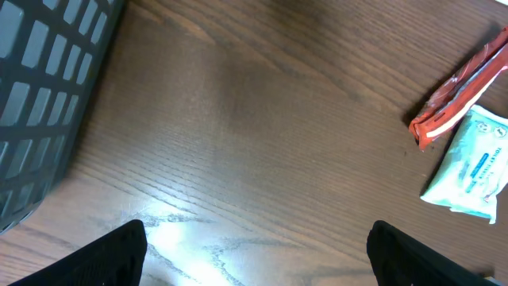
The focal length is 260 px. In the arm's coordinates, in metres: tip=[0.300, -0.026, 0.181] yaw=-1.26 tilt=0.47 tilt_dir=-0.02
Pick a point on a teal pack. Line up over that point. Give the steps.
Teal pack: at (470, 179)
Spot straight below the gripper: (226, 171)
Error right in the image ≈ 0.270 m
Error up in the image ≈ -0.008 m
Image right, in the arm's axes = (cos(yaw), sin(yaw)) = (cos(-1.26), sin(-1.26)) = (0.306, -0.952)
Image up, in the arm's axes = (-sin(yaw), cos(yaw)) = (0.952, 0.306)
Move = error right · image right + error up · image up = 0.270 · (0.306, -0.952) + (-0.008) · (0.952, 0.306) = (0.075, -0.259) m
Goal = tip + move = (0.300, -0.026) + (0.075, -0.259) = (0.375, -0.285) m
Distance to move = √(0.075² + (-0.259)²) = 0.270 m
Lined up before the move (within 0.02 m)? 0.270 ≥ 0.02, so no
